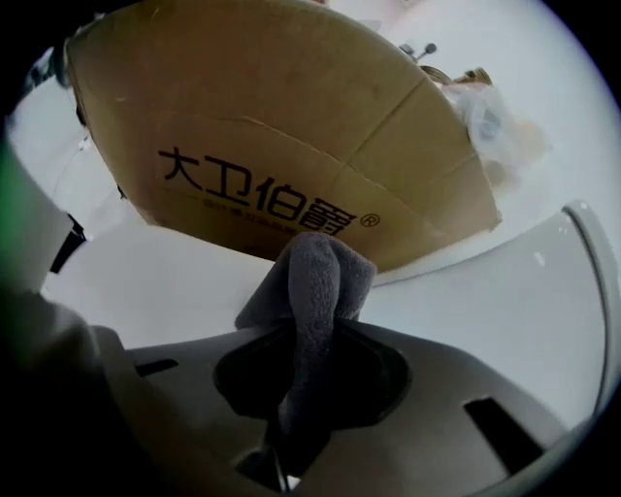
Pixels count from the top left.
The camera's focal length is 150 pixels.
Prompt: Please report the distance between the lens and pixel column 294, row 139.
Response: 0.135 m.

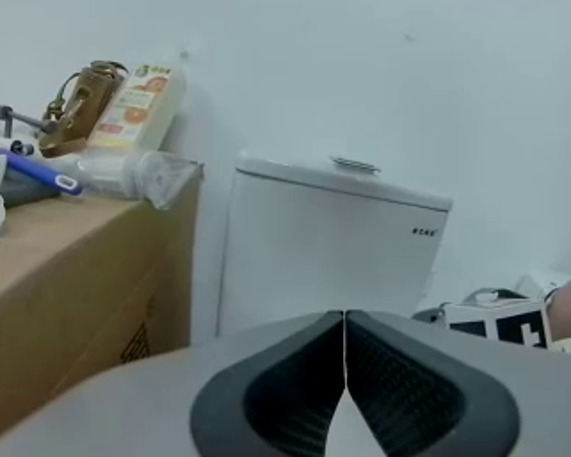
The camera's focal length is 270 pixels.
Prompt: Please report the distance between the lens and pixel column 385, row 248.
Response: 0.393 m.

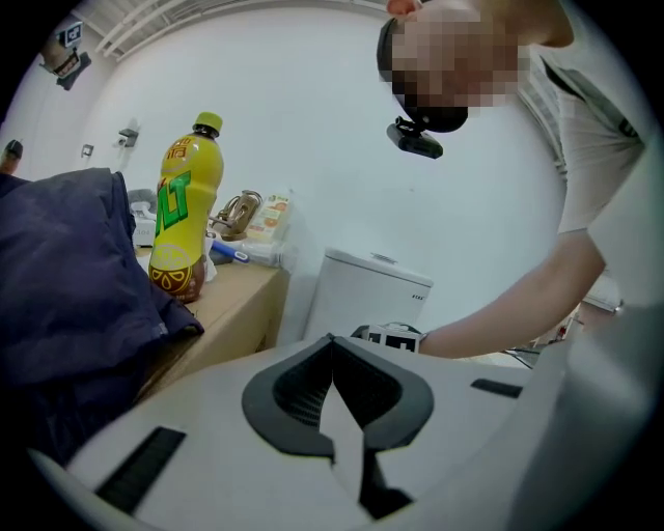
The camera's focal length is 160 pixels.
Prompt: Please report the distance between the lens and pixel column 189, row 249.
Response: 0.118 m.

